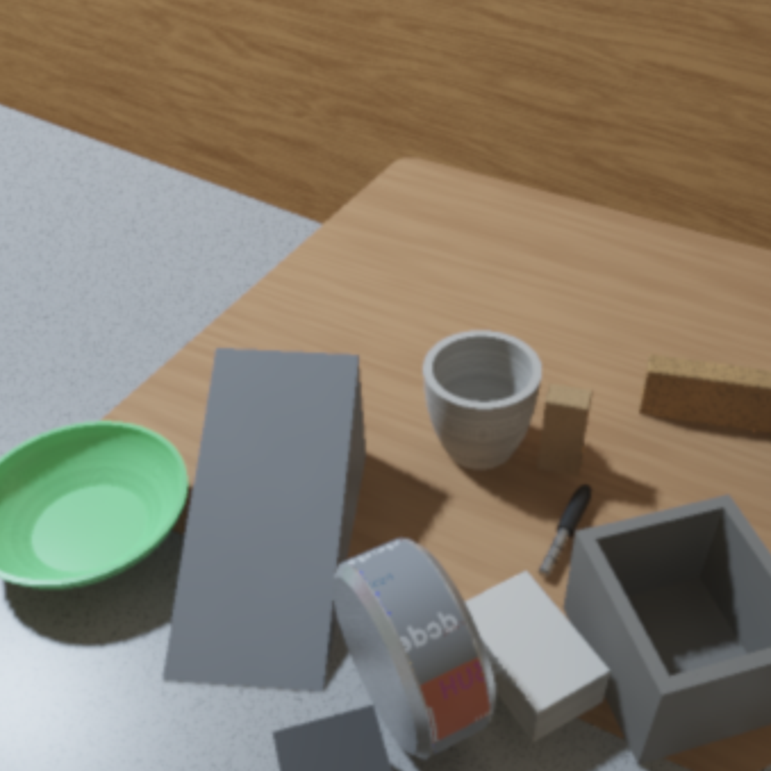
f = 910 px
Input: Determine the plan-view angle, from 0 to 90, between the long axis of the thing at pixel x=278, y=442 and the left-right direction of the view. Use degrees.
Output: Approximately 83 degrees
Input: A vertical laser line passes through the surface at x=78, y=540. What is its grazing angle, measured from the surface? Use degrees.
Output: Approximately 90 degrees
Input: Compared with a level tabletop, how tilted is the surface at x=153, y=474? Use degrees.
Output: Approximately 41 degrees
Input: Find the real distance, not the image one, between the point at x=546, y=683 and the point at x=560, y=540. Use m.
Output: Approximately 0.09 m
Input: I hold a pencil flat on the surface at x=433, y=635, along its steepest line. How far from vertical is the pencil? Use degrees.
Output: Approximately 60 degrees
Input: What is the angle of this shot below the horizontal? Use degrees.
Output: Approximately 41 degrees
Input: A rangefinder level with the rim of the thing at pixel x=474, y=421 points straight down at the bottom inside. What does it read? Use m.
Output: Approximately 0.05 m
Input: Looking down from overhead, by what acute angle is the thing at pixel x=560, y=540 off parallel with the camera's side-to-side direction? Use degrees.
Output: Approximately 62 degrees
